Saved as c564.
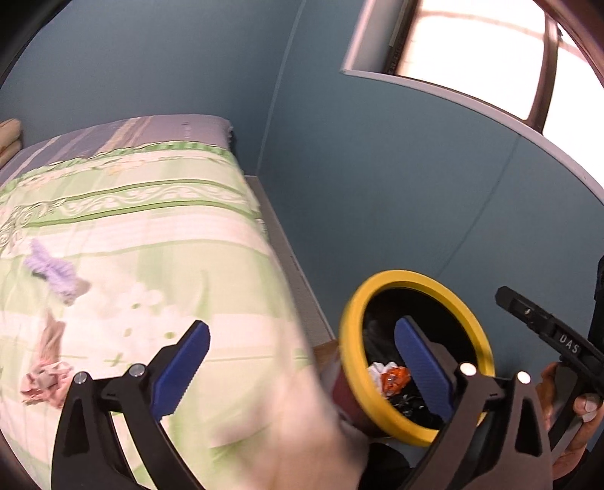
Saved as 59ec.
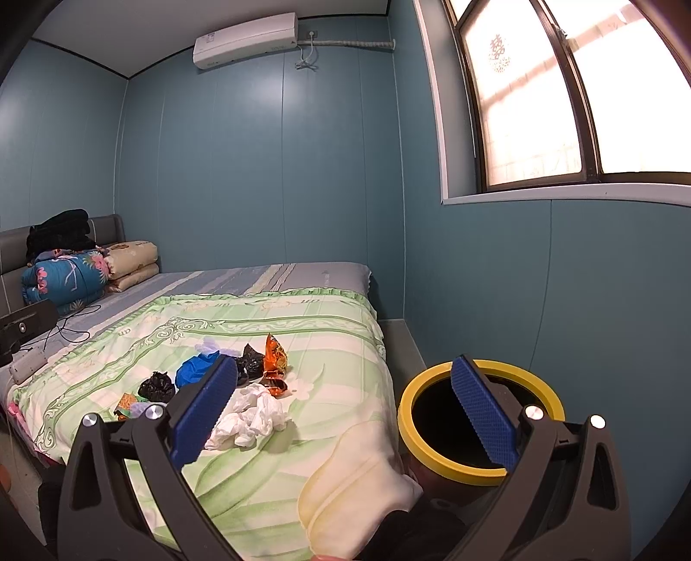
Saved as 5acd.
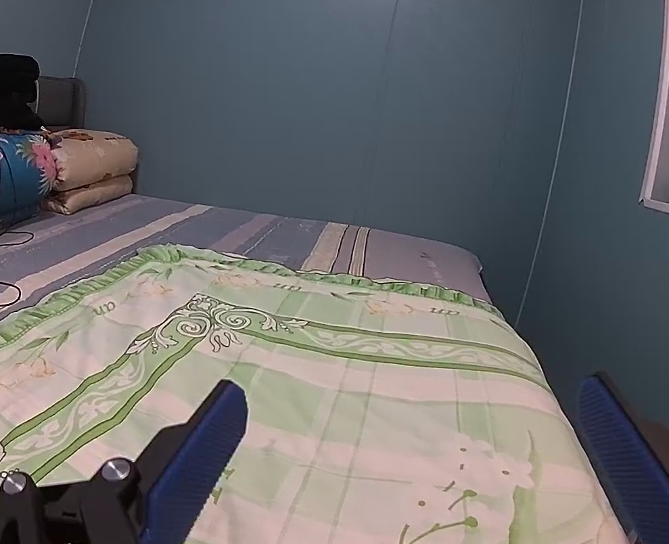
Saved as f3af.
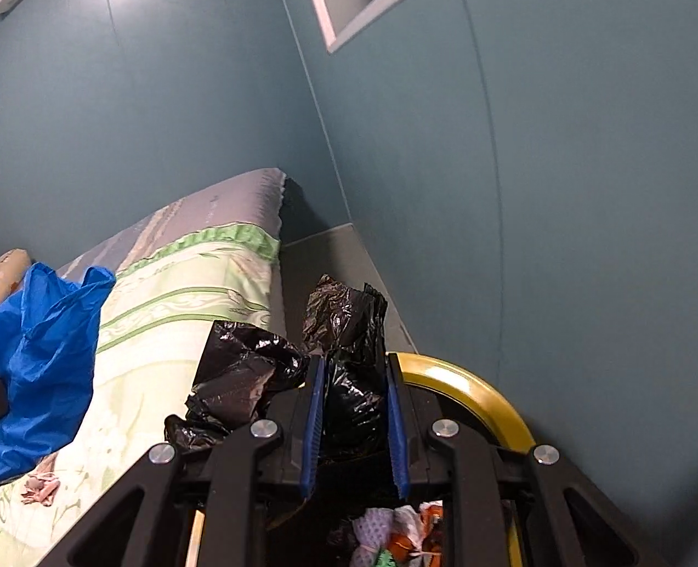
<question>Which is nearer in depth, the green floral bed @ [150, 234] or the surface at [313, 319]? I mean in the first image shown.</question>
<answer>green floral bed @ [150, 234]</answer>
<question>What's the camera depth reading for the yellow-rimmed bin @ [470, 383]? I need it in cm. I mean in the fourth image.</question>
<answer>25.5</answer>
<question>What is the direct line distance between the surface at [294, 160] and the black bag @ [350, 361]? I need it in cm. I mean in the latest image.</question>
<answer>164.9</answer>
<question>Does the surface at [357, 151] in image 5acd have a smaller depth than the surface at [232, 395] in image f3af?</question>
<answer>Nope.</answer>
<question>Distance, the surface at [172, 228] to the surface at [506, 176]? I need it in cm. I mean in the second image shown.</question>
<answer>232.5</answer>
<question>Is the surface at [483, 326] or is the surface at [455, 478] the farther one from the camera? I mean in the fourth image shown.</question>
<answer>surface at [483, 326]</answer>
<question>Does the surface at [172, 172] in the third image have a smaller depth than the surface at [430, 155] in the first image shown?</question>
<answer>Nope.</answer>
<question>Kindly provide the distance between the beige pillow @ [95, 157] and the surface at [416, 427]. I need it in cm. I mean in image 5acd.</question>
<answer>176.0</answer>
